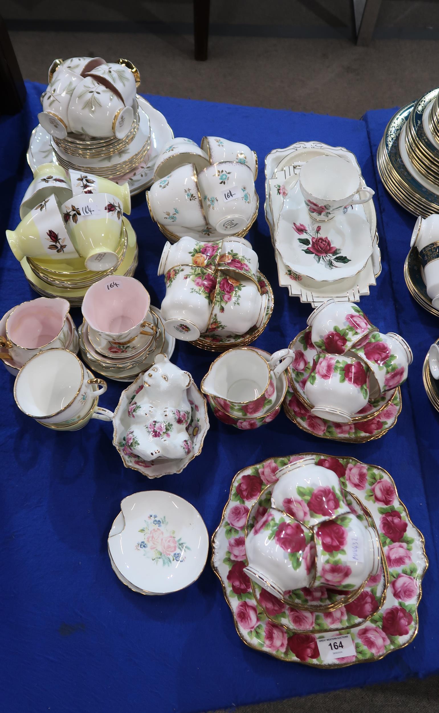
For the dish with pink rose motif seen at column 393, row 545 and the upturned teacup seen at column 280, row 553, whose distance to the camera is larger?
dish with pink rose motif

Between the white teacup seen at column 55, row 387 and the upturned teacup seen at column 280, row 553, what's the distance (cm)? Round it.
34

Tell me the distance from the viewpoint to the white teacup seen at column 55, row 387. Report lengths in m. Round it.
0.86

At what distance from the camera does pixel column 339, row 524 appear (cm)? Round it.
71

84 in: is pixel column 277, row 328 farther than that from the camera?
No

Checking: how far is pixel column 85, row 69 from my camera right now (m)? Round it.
0.88

